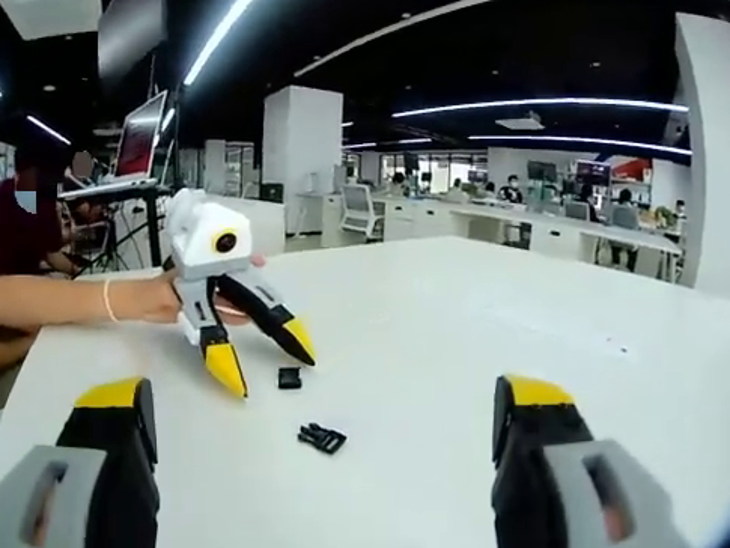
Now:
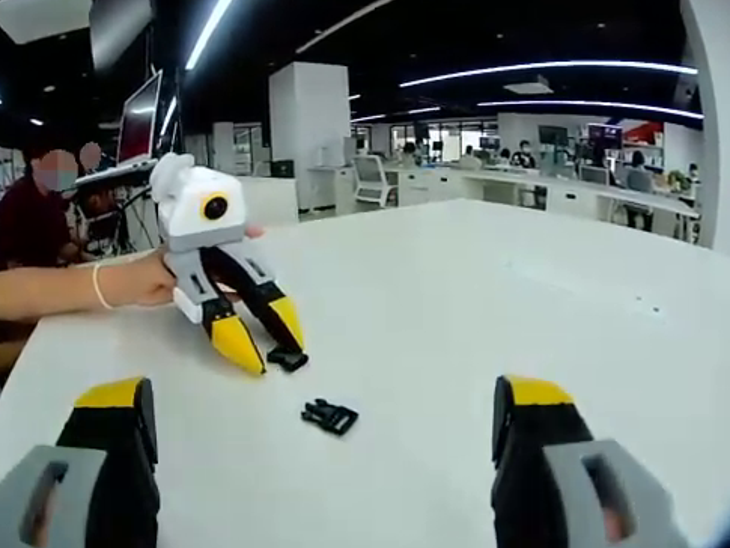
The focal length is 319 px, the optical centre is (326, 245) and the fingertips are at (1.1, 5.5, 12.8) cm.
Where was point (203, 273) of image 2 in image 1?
[207, 301]
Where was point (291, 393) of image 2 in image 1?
[284, 417]
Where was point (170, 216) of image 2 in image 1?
[185, 247]
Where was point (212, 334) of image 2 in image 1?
[207, 359]
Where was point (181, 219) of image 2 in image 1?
[195, 250]
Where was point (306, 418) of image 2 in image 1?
[301, 439]
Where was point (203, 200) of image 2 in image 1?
[216, 235]
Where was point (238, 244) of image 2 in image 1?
[243, 273]
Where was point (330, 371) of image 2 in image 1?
[324, 397]
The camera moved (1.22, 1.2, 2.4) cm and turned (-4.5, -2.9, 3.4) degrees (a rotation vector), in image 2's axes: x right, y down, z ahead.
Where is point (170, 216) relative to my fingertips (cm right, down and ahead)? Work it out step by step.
Same point in image 1: (185, 247)
Lens distortion: too large to triangulate
Estimated depth ≈ 25.0 cm
Right of the camera ≈ -13.4 cm
Down from the camera ≈ -2.6 cm
Offset = (right, down, depth) - fingertips = (-13.4, -2.6, 25.0) - (1.1, 5.5, 12.8) = (-14.5, -8.1, 12.2) cm
Would the fingertips close on that exact spot? no
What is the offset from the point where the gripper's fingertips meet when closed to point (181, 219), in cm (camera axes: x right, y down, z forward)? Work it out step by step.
Same point in image 1: (195, 250)
Lens distortion: too large to triangulate
Estimated depth ≈ 25.0 cm
Right of the camera ≈ -12.3 cm
Down from the camera ≈ -2.3 cm
Offset = (right, down, depth) - fingertips = (-12.3, -2.3, 25.0) - (1.1, 5.5, 12.8) = (-13.4, -7.8, 12.2) cm
Would the fingertips close on that exact spot? no
